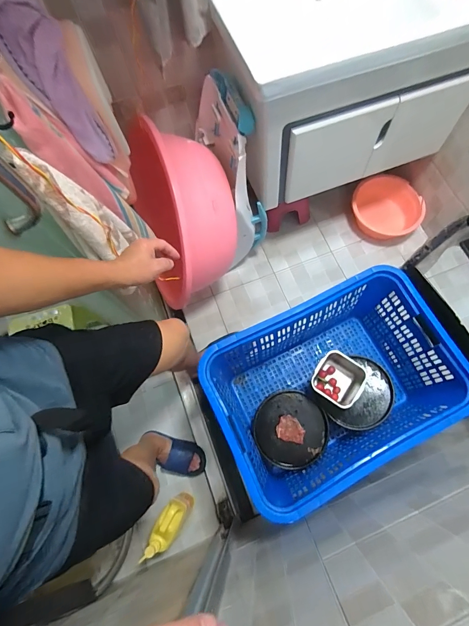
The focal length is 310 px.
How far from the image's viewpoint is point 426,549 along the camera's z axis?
49.6cm

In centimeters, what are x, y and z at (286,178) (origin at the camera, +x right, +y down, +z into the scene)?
(18.5, -45.8, 105.7)

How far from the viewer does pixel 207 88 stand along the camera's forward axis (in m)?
0.982

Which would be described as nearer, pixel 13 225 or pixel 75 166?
pixel 13 225

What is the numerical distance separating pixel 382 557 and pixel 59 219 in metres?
0.839

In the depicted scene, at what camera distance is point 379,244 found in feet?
4.616

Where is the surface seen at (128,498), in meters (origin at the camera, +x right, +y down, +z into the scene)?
(-0.237, 0.429, 0.755)

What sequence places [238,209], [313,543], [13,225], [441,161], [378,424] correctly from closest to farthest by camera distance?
[13,225], [313,543], [378,424], [238,209], [441,161]

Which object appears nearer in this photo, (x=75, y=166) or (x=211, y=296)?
(x=75, y=166)

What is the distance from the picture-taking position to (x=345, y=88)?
78.4cm

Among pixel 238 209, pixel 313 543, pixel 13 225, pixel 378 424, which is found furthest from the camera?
pixel 238 209

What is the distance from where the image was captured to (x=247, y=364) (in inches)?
45.69

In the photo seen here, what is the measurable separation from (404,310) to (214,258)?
63.3 cm

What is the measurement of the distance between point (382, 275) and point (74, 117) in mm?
833

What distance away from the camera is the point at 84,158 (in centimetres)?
70.7

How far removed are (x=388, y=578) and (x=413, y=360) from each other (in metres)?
0.657

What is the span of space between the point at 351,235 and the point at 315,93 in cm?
78.7

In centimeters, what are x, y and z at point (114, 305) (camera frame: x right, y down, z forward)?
(-45.9, -3.0, 129.8)

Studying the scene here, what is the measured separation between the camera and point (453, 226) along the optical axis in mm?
709

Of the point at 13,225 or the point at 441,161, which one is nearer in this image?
the point at 13,225

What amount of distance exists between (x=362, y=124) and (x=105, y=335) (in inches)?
37.26

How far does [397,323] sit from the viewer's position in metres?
0.973

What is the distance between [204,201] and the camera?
0.995 meters
